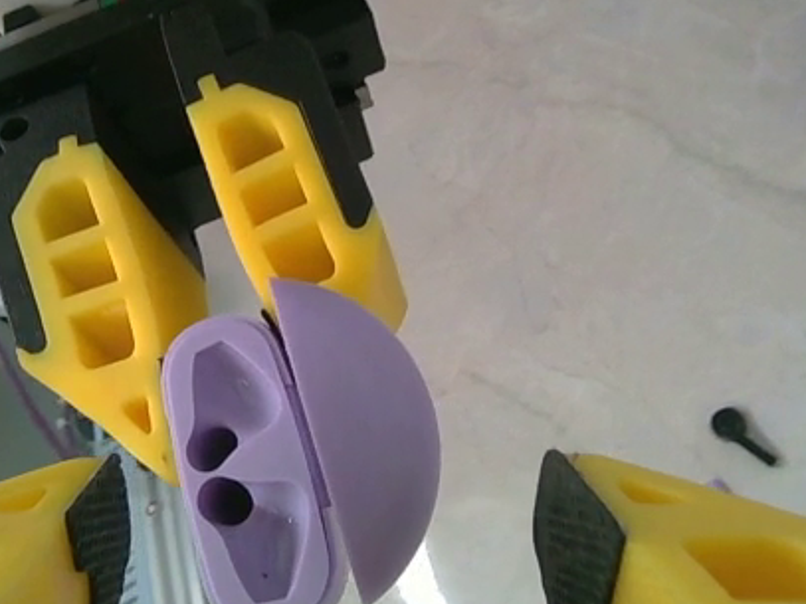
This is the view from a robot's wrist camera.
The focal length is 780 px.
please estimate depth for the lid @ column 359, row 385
About 4.1 in.

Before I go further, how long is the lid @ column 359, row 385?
About 1.4 in.

